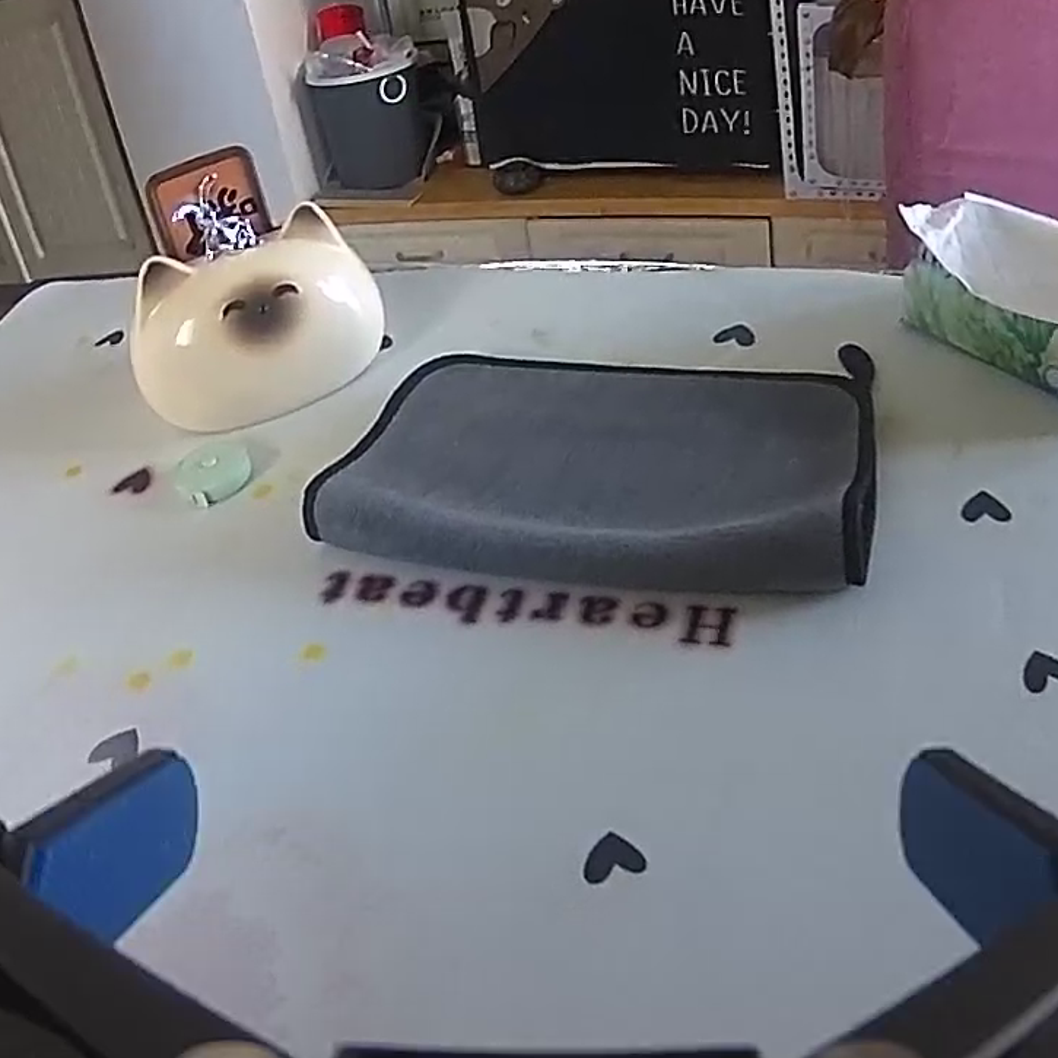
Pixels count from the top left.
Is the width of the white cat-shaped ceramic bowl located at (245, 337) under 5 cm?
no

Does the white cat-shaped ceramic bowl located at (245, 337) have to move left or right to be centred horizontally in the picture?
right

